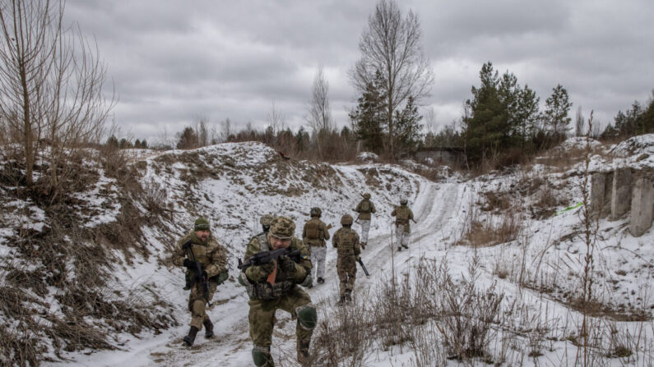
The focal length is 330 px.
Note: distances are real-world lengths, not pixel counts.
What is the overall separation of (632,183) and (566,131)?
2860 centimetres

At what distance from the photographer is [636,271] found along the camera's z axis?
5941 mm

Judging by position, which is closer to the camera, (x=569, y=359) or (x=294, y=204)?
(x=569, y=359)

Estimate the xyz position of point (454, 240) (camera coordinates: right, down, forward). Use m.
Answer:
(3.95, 1.76, 10.35)

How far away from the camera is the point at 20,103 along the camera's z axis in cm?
544

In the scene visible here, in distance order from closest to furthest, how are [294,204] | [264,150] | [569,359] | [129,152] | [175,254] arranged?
1. [569,359]
2. [175,254]
3. [129,152]
4. [294,204]
5. [264,150]

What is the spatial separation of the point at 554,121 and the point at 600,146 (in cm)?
1765

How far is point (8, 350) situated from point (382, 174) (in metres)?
21.3

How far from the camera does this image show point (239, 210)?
37.5ft

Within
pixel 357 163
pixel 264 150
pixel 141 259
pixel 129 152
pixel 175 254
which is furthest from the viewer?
pixel 357 163

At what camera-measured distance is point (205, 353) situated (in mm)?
4332

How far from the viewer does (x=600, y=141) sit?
71.2 ft

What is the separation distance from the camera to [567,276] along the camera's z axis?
21.1 feet

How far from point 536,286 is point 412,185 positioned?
1623cm

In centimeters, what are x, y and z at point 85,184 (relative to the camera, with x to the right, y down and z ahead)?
(-514, 2, 712)

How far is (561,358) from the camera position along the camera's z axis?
286 centimetres

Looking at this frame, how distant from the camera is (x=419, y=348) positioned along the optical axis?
3240mm

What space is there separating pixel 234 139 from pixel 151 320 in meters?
18.7

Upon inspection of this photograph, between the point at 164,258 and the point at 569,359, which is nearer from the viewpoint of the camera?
the point at 569,359

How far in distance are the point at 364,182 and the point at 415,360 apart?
717 inches

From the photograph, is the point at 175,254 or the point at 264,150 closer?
the point at 175,254

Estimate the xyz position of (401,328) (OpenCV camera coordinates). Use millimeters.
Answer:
(816, 1586, 3639)

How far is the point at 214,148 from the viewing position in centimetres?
1535
